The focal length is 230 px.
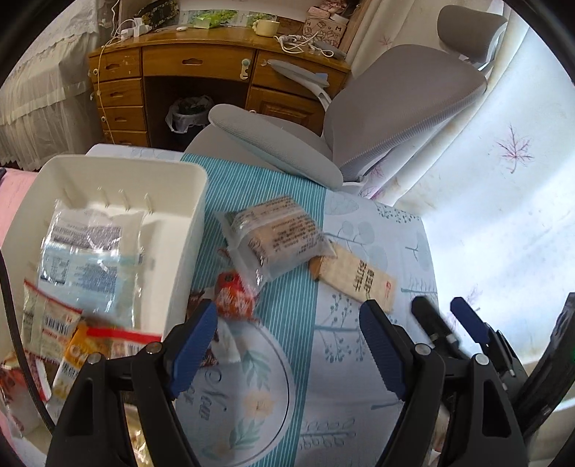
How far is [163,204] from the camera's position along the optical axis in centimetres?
24.2

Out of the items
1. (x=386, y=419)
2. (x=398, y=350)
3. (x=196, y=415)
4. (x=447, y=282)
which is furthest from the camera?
(x=447, y=282)

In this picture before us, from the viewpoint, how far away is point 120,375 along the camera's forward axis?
54 mm

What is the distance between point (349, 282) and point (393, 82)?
469mm

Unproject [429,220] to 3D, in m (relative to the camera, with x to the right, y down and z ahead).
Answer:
(0.271, -0.027, 0.372)

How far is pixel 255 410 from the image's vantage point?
0.17 metres

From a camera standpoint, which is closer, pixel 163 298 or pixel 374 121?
pixel 163 298

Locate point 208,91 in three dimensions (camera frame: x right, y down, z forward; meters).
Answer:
(-0.476, -0.871, 1.129)

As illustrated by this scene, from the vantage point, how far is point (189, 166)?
197 mm

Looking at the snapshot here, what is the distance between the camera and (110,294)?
170mm

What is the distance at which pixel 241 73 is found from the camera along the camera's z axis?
0.69m

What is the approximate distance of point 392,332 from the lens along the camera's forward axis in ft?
0.27

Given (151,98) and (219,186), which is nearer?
(219,186)

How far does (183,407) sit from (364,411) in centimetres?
20.2

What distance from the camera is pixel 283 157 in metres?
0.31

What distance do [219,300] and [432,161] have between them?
379 mm

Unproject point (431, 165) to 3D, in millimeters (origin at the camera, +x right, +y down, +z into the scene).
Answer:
(245, -119, 320)

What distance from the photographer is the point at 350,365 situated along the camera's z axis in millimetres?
222

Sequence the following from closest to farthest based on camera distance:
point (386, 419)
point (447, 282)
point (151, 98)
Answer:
point (386, 419) → point (447, 282) → point (151, 98)

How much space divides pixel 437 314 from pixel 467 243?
26.3 cm

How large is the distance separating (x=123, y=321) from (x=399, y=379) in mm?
234

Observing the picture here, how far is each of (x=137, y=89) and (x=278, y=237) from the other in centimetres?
104.4

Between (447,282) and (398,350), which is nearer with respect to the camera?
(398,350)
